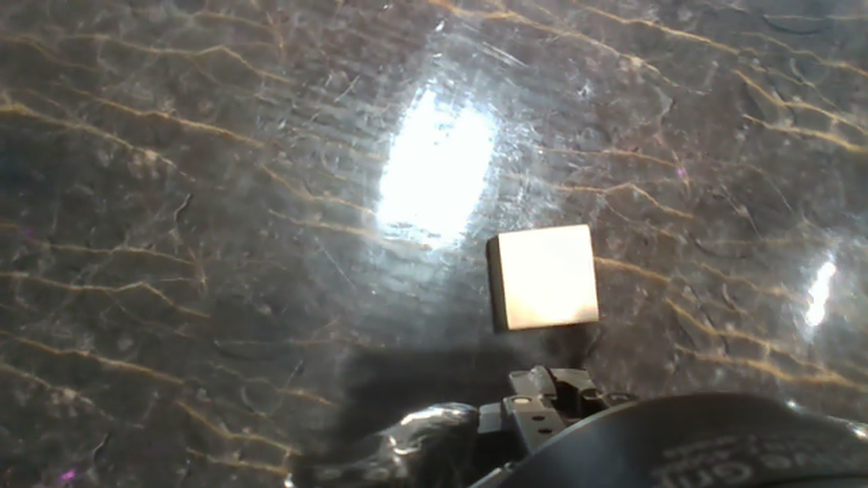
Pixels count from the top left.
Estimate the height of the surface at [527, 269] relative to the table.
roughly 0.05 m
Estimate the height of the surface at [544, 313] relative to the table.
roughly 0.05 m
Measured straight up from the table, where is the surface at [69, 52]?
roughly 0.00 m
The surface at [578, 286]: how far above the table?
roughly 0.05 m
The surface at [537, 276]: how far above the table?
roughly 0.05 m
